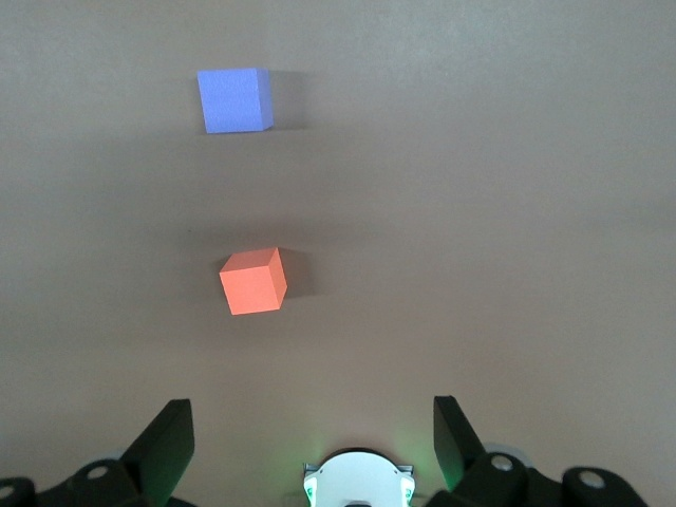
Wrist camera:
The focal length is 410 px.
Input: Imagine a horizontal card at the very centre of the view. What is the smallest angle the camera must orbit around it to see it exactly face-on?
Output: 23°.
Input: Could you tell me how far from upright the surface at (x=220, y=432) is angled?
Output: 90°.
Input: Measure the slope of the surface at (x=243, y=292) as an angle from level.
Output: 0°.
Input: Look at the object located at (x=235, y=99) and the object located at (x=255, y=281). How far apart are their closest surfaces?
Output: 15 cm.
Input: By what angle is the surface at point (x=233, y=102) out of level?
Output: 1°.
